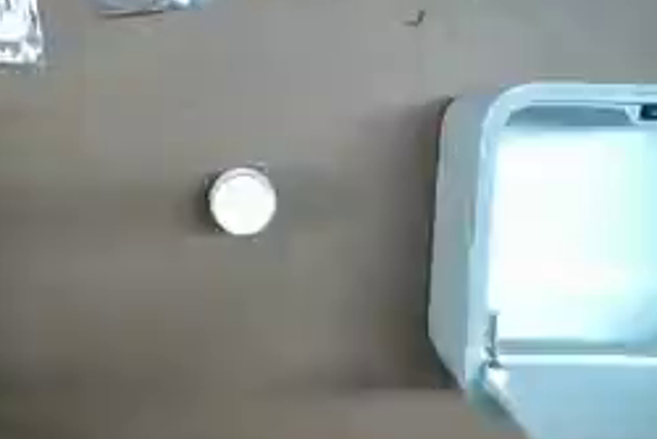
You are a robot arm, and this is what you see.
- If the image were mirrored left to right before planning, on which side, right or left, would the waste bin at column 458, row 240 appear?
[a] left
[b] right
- a
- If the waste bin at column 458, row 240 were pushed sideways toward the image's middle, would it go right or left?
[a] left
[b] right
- a
